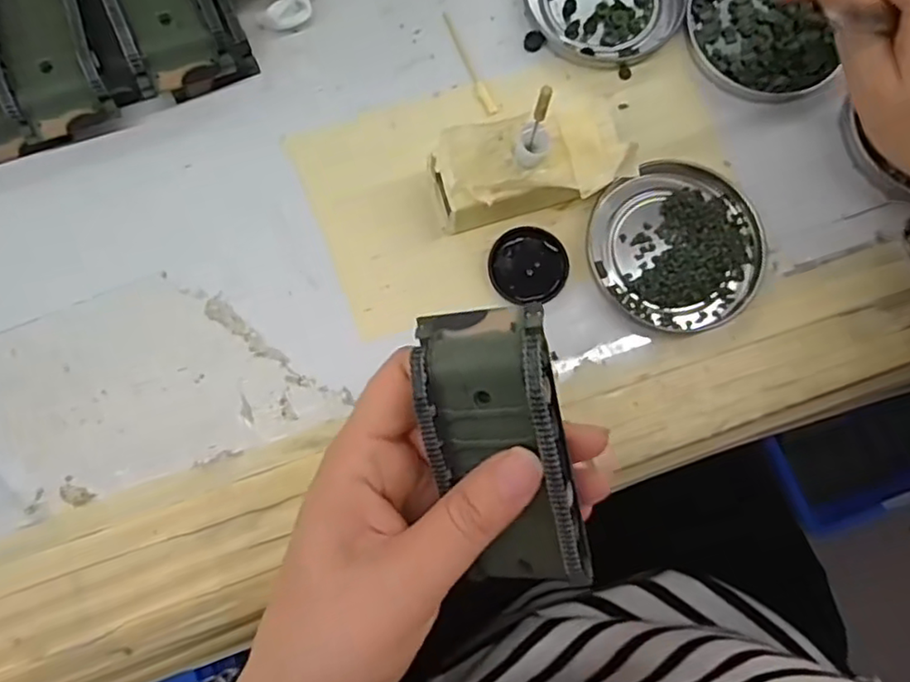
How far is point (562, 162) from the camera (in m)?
0.25
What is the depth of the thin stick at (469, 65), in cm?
31.5
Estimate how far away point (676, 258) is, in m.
0.29
